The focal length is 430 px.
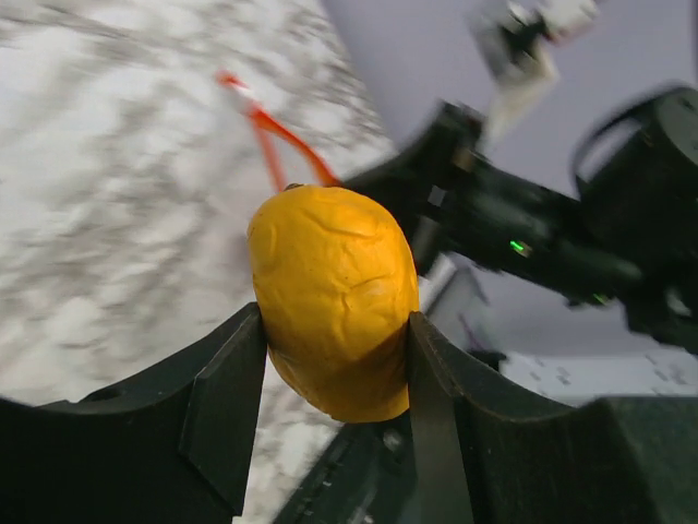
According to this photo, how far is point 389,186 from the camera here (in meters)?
0.262

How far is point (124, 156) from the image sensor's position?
391 mm

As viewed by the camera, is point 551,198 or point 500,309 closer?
point 551,198

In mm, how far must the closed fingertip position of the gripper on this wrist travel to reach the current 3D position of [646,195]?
157

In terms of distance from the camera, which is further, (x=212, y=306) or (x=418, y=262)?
(x=212, y=306)

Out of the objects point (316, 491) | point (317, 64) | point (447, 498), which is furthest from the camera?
point (317, 64)

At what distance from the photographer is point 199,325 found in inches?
15.90

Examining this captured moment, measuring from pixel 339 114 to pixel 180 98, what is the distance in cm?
25.9

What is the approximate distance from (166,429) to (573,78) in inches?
27.82

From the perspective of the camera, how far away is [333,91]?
64.4cm

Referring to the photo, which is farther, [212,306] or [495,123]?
[212,306]

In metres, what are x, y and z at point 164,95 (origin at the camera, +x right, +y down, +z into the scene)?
(-0.193, -0.176, 0.435)

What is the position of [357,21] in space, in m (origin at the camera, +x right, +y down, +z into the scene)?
(0.009, -0.419, 0.722)

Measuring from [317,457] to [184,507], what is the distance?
16.72 inches

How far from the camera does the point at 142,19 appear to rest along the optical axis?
43.8 centimetres

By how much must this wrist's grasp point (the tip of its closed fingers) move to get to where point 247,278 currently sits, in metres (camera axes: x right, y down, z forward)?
(-0.105, -0.006, 0.306)

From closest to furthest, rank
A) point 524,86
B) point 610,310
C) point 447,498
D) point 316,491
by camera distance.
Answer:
point 447,498 < point 524,86 < point 316,491 < point 610,310

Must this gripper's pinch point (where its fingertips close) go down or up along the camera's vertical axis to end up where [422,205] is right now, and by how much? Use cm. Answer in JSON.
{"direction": "up", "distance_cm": 5.5}

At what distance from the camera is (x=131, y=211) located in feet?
1.259

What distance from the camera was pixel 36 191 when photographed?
333 millimetres

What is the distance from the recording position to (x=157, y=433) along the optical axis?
0.203 feet

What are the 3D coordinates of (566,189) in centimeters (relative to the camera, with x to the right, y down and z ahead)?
(34.3, -12.4, 67.8)

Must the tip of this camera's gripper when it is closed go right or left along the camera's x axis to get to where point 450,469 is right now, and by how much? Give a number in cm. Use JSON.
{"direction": "right", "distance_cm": 2.3}

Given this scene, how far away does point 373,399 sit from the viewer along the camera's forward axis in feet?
0.442

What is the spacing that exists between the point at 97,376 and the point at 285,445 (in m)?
0.196

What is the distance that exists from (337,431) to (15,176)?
15.49 inches

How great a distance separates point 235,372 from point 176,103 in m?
0.425
